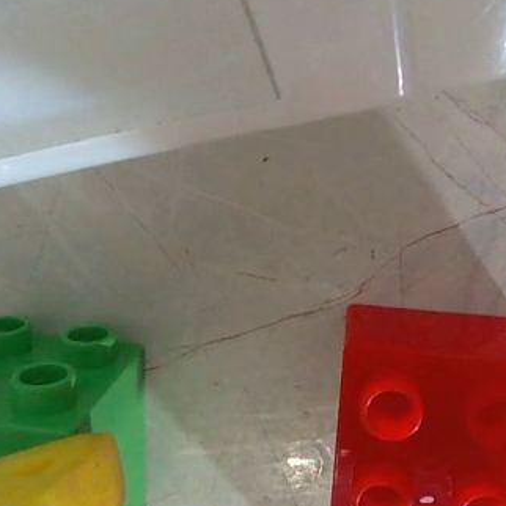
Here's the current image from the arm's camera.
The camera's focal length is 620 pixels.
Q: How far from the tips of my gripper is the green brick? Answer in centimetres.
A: Roughly 4.6 cm.
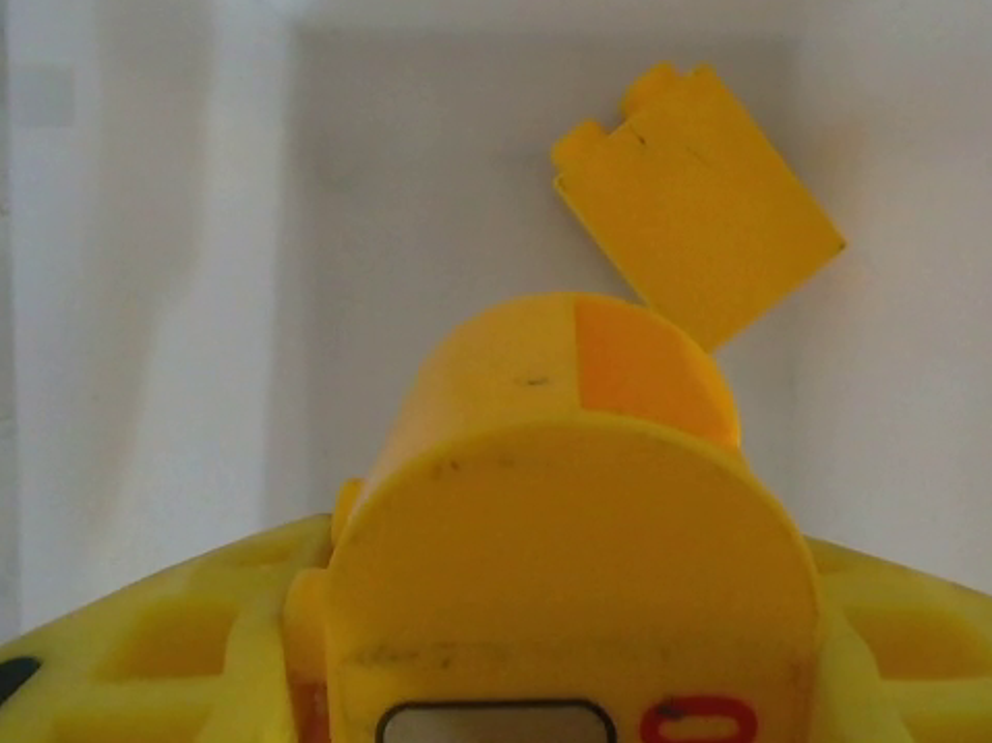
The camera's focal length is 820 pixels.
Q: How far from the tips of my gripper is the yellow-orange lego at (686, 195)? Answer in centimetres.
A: Roughly 6.3 cm.
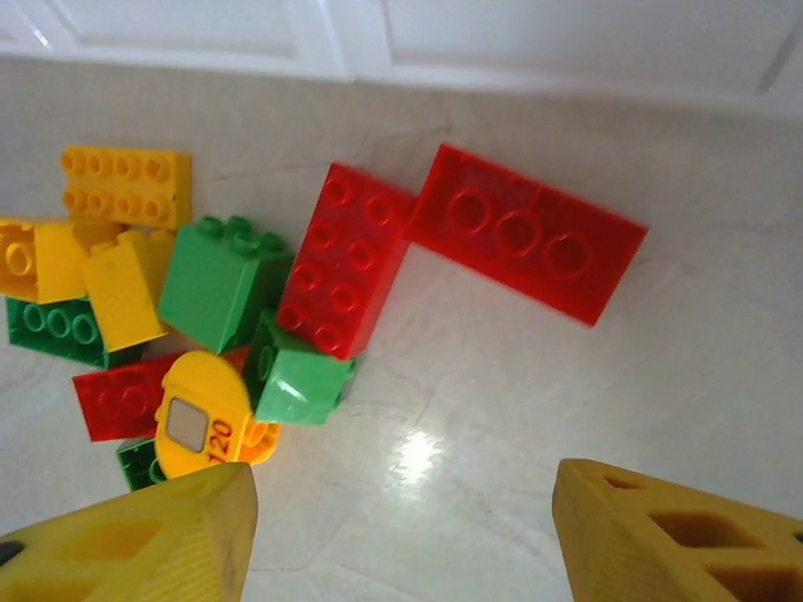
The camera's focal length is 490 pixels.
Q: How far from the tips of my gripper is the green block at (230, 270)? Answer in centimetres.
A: Roughly 10.9 cm.
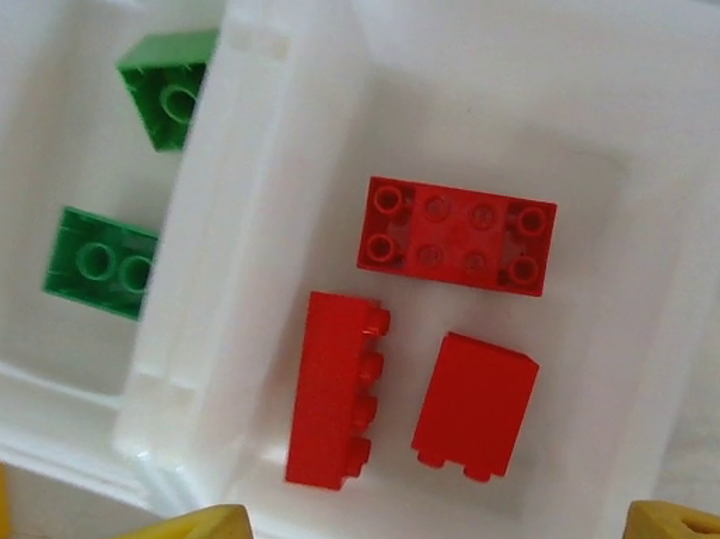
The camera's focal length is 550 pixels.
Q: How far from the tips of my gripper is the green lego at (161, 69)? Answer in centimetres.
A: Roughly 18.0 cm.
